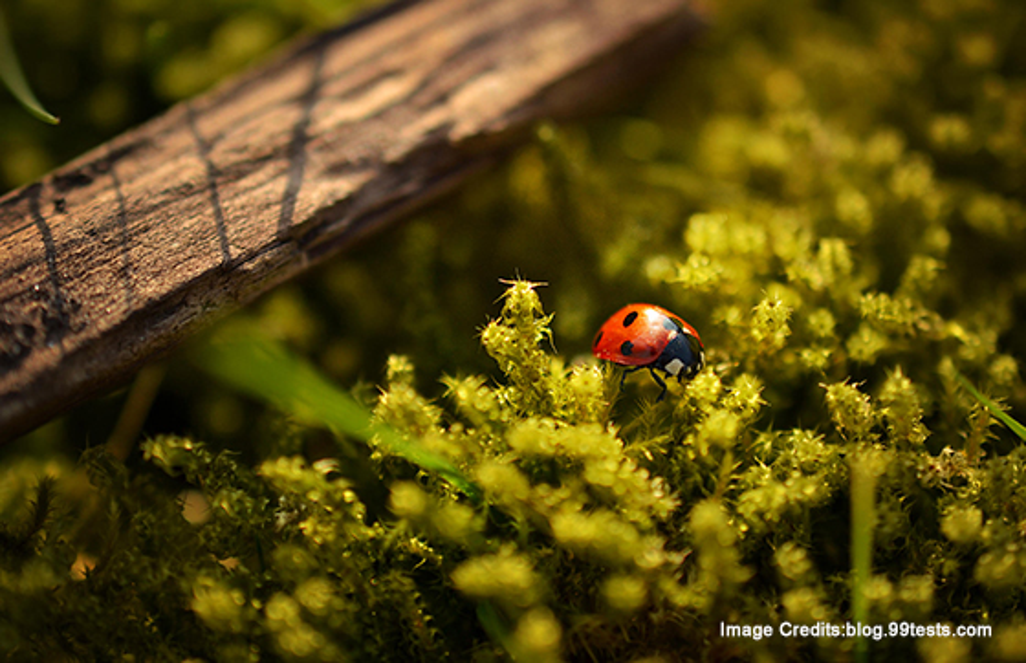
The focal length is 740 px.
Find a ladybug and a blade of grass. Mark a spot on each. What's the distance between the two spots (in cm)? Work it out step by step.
Ladybug: at (651, 343), depth ≈ 4.9 cm
Blade of grass: at (314, 398), depth ≈ 4.5 cm
Offset in the image plane ≈ 2.2 cm
Depth offset = 4.9 - 4.5 = 0.4 cm
Straight-line distance = √(offset in the image plane² + depth offset²) = √(2.2² + 0.4²) = 2.2 cm
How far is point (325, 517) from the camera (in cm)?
4.5
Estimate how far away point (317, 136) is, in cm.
5.7
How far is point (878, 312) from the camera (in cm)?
5.3
